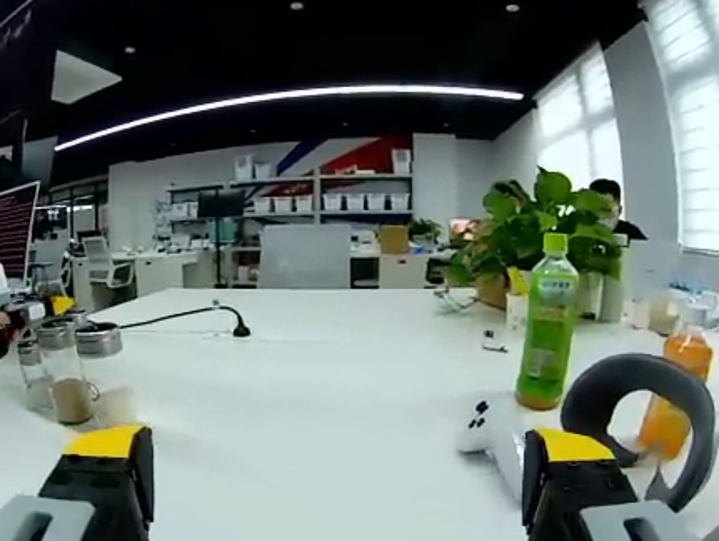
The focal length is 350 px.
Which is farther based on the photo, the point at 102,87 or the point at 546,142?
the point at 546,142

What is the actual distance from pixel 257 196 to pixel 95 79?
10.814ft

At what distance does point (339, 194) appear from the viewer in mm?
5349

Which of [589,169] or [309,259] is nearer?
[309,259]

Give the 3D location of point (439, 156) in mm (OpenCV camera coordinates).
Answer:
(1288, -1820, 5316)

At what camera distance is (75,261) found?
3177 mm

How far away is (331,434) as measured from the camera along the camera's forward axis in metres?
0.352

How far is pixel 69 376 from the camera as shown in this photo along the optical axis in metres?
0.291

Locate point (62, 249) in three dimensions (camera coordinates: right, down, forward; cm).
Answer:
(-238.0, -17.8, 208.5)

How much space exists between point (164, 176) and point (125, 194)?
0.777 metres

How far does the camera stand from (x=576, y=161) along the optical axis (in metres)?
2.937

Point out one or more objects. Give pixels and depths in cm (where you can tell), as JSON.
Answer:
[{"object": "white controller", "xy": [492, 423], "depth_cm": 29.0}, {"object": "plant", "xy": [531, 232], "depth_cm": 69.3}, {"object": "green drink bottle", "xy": [548, 323], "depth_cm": 36.8}, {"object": "orange bottle", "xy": [664, 429]}]

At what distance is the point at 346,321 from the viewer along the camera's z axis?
84.6 centimetres

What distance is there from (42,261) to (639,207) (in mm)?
4617

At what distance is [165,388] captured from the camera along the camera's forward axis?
17.11 inches

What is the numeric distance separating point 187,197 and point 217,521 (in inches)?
229.00

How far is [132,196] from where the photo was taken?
4952mm

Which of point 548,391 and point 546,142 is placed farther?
point 546,142
